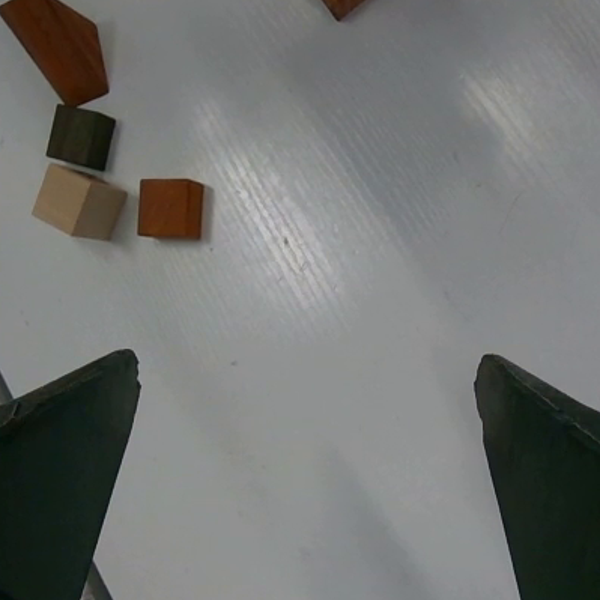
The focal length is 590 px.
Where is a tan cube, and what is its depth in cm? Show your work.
Position in the image: (78, 205)
Opposite edges: (41, 191), (118, 219)
Size in the image = √((118 - 41)² + (219 - 191)²) = 82 px
Actual size ≈ 4.1 cm
Distance from the camera = focal length · actual size / size in the image = 590 · 4.1 / 82 = 29.5 cm
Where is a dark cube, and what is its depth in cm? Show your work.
Position in the image: (81, 134)
Opposite edges: (51, 130), (109, 144)
Size in the image = √((109 - 51)² + (144 - 130)²) = 60 px
Actual size ≈ 3.3 cm
Distance from the camera = focal length · actual size / size in the image = 590 · 3.3 / 60 = 32.5 cm
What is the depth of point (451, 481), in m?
0.268
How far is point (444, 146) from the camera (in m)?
0.270
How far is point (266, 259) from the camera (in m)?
0.297
